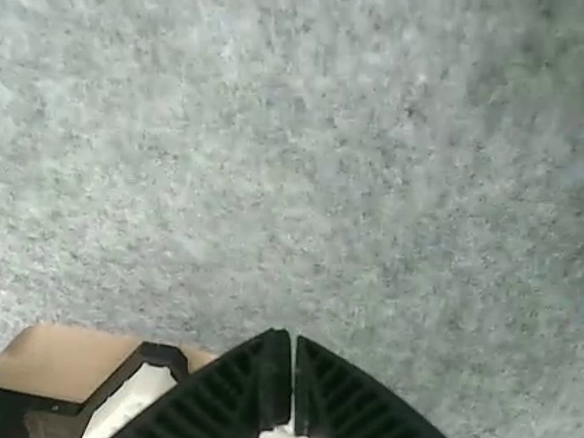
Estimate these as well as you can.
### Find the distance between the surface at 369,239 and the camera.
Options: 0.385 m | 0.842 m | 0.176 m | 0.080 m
0.176 m

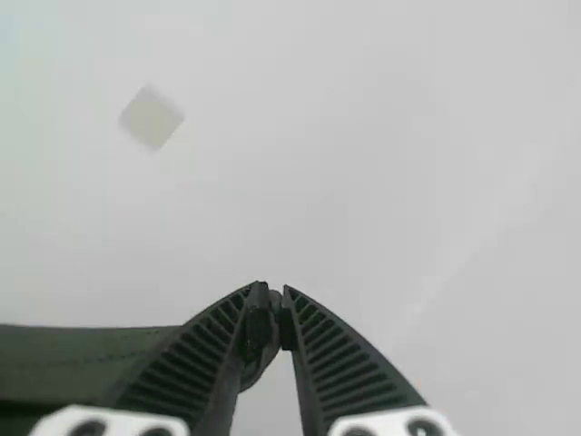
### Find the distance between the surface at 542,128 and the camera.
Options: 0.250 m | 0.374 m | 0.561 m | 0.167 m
0.561 m

